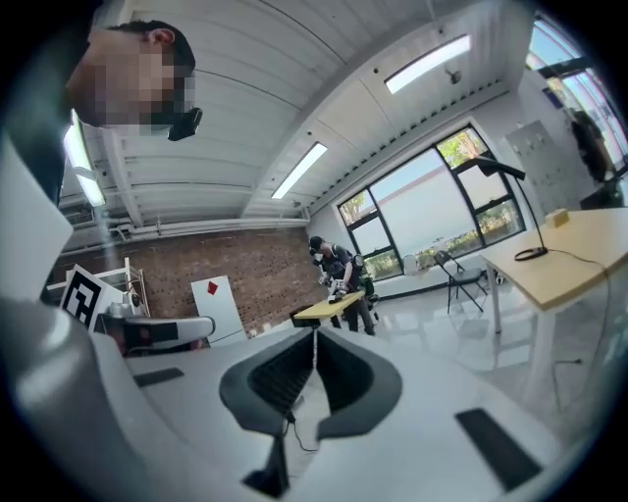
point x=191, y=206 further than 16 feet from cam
nope
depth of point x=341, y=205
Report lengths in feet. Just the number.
12.1
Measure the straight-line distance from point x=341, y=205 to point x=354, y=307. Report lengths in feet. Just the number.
8.8
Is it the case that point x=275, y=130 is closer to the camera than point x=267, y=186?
yep
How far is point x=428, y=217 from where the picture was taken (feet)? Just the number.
8.1
